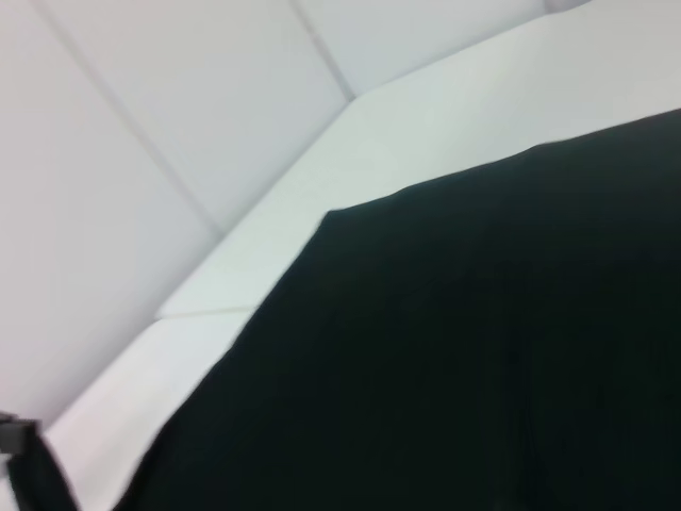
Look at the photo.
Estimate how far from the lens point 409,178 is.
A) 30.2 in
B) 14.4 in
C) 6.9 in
A)
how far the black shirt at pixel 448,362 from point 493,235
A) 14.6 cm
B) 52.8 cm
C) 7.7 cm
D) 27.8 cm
A)
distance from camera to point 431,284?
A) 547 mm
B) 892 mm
A)
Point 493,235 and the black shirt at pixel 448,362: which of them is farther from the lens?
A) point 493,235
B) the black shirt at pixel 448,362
A)
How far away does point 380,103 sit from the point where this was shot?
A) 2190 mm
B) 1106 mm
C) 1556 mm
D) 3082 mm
B)
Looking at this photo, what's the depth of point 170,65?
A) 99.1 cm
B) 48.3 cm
A)
